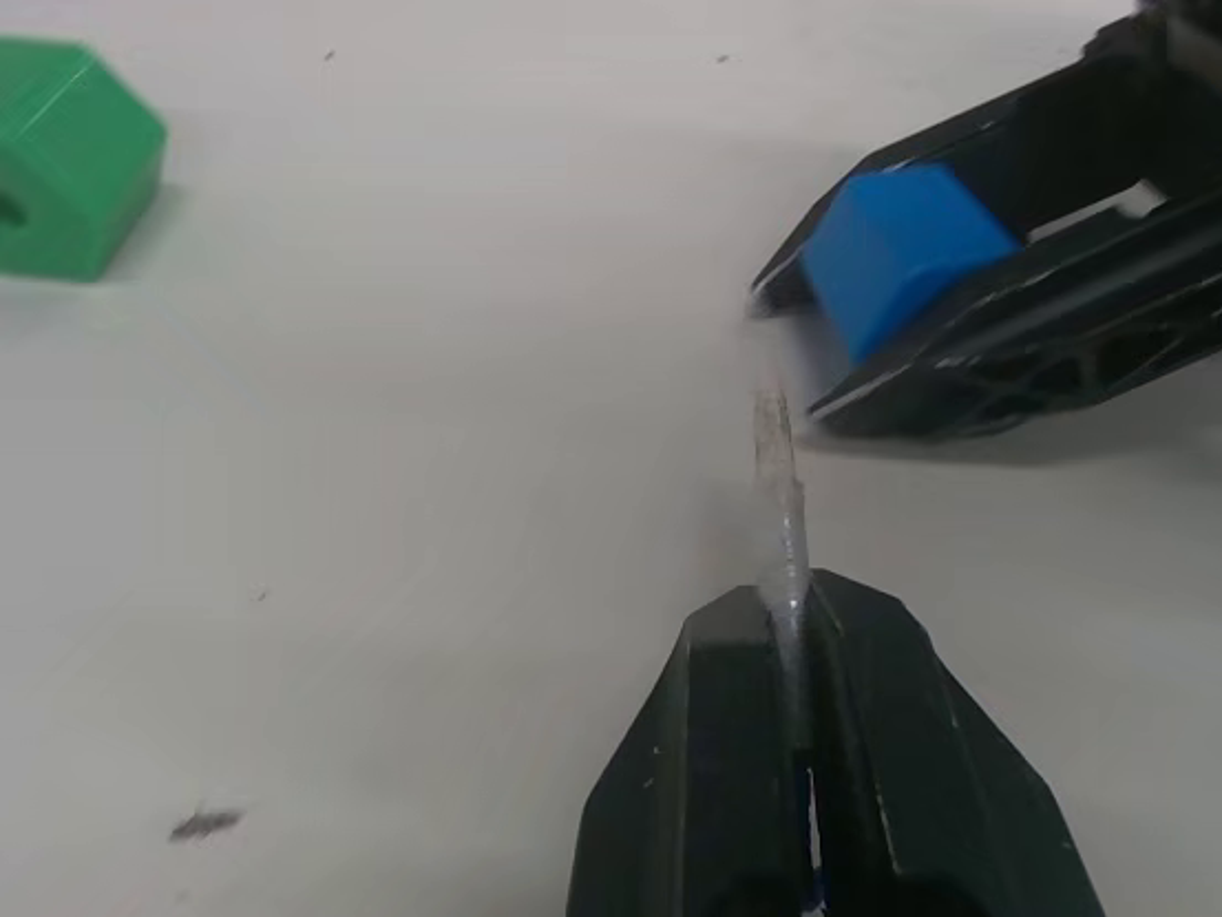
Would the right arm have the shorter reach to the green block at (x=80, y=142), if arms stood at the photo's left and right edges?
no
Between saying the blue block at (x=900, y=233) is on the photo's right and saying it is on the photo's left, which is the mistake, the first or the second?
the second
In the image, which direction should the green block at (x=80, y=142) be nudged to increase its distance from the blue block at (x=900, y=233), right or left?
left
